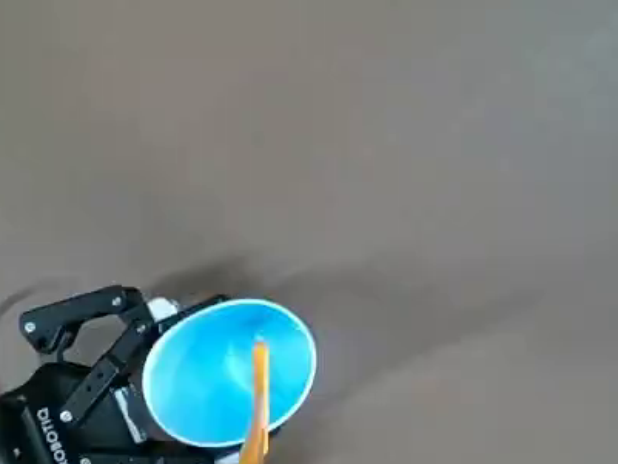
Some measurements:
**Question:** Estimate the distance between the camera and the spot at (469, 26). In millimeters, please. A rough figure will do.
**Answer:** 345 millimetres

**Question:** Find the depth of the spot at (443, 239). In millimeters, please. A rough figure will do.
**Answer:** 343 millimetres

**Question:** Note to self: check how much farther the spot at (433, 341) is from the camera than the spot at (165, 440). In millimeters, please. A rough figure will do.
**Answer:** 45 millimetres

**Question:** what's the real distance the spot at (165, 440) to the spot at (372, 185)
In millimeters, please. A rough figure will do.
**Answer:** 181 millimetres

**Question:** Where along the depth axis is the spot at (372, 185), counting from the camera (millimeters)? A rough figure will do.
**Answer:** 352 millimetres

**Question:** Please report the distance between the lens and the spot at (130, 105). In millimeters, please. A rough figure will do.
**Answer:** 381 millimetres

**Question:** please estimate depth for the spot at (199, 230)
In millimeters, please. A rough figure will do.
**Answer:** 370 millimetres

